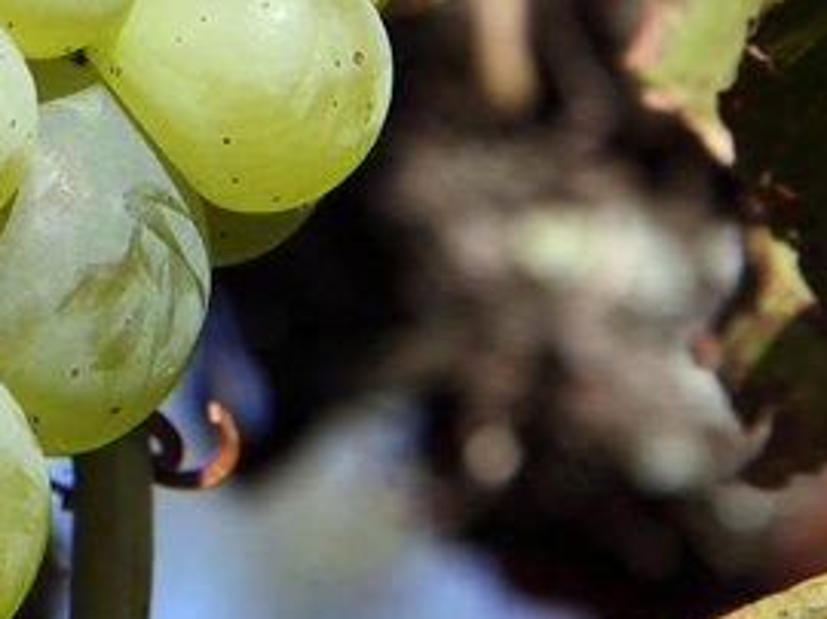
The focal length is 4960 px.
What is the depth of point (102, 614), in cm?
27.6
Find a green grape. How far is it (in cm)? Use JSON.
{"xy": [68, 277], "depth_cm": 25.7}
